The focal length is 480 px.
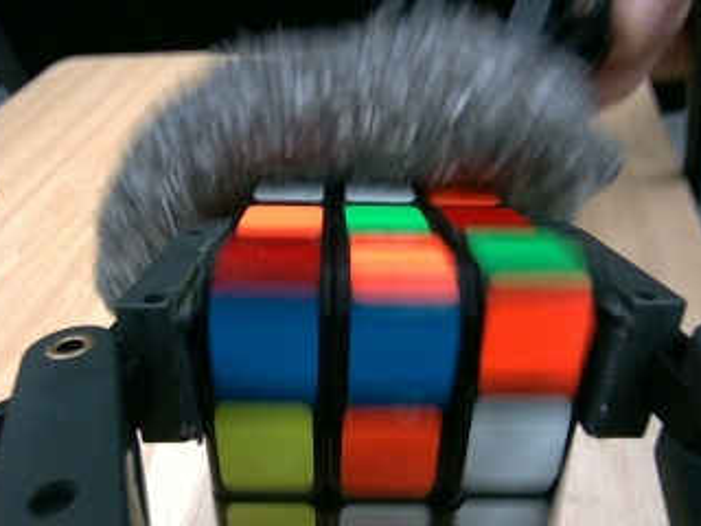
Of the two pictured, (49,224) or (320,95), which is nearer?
(320,95)

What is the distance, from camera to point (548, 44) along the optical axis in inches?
4.98

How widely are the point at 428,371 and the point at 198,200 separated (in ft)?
0.208

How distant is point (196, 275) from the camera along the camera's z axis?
0.268 feet

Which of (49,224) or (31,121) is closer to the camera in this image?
(49,224)

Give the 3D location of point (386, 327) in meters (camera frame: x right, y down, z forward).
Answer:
(0.005, 0.009, 0.070)

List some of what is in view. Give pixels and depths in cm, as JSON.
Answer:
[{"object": "cloth", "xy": [364, 121], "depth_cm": 9.8}, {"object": "puzzle cube", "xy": [386, 338], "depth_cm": 7.0}]

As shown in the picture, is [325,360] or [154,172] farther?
[154,172]

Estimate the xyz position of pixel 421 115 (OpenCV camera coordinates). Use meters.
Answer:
(0.014, -0.030, 0.097)

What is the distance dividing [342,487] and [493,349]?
0.034 m

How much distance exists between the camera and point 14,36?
165.5 cm

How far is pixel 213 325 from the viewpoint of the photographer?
7.0 cm

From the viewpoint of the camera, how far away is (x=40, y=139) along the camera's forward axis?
42.5 cm

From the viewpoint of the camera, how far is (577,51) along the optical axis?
0.125 meters

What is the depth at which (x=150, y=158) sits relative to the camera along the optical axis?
10.6 cm

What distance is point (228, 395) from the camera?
0.073m
